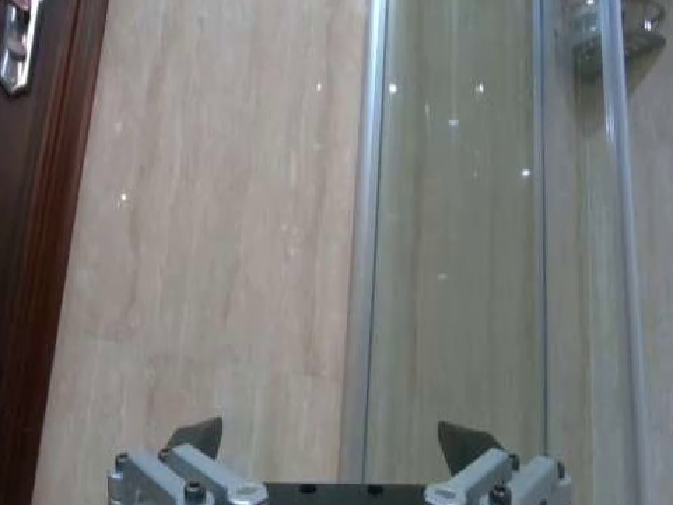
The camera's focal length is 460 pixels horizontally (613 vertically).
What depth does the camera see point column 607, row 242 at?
about 0.589 m

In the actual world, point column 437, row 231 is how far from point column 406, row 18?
about 0.371 m

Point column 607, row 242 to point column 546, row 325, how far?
about 0.106 m

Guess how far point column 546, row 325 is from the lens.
about 0.595 m

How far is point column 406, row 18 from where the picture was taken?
about 1.066 m

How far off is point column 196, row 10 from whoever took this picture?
about 0.809 m

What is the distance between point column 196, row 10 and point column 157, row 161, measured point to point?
about 0.230 m

